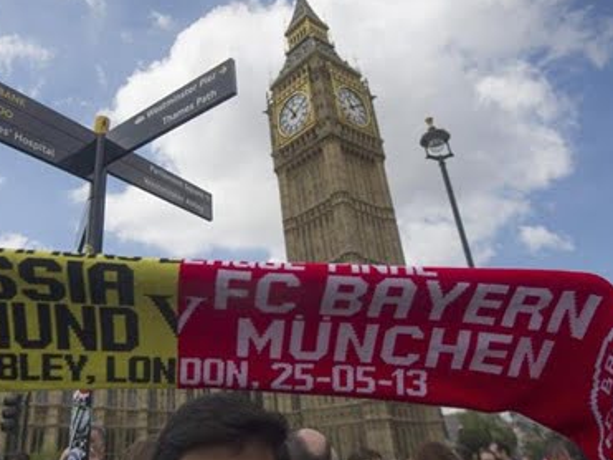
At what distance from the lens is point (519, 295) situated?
5.86 ft

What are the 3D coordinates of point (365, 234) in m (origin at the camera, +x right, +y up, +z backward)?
(5.15, -0.35, -43.88)

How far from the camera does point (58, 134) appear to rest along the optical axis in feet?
14.3

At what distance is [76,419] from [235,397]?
2.45 meters

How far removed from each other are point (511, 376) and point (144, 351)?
132 cm

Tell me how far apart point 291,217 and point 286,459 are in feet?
147

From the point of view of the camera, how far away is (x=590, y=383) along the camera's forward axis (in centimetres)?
182

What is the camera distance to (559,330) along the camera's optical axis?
71.5 inches

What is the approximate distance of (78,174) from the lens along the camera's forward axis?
14.9 ft

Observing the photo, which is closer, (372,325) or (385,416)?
(372,325)

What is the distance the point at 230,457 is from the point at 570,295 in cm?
137

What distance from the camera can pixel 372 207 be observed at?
152ft

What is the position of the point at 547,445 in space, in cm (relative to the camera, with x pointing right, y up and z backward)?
(234, -211, -502)

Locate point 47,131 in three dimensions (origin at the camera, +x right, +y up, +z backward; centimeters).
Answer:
(-239, 91, -427)

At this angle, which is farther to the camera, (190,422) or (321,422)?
(321,422)

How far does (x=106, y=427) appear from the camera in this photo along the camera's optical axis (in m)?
42.2

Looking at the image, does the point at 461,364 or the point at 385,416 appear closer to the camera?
the point at 461,364

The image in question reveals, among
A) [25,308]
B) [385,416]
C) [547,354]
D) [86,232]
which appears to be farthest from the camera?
[385,416]

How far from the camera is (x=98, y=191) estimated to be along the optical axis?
14.0 feet

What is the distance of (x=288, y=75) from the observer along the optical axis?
160 feet

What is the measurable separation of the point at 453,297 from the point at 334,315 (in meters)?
0.42

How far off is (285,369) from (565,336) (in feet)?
3.28

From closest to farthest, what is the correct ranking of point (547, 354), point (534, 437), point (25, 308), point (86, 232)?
point (25, 308) → point (547, 354) → point (86, 232) → point (534, 437)
